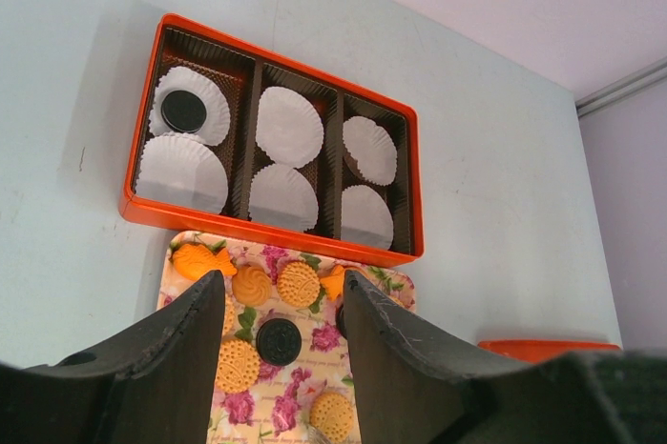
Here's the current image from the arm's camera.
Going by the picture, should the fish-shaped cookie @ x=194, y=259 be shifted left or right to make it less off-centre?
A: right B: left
A
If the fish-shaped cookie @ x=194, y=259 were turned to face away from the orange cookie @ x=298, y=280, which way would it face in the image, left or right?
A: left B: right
A
